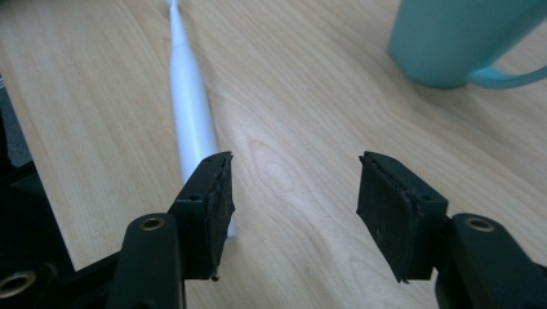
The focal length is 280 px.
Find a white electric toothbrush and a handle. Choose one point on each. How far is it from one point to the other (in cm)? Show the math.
White electric toothbrush: at (196, 138), depth: about 17.5 cm
Handle: at (489, 77), depth: about 17.6 cm
Difference in the image plane: about 18.9 cm
Depth difference = 17.6 - 17.5 = 0.1 cm
Distance = sqrt(difference in the image plane^2 + depth difference^2) = sqrt(18.9^2 + 0.1^2) = 18.9 cm
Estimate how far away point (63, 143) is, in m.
0.199
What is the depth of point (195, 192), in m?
0.075
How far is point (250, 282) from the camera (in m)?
0.157
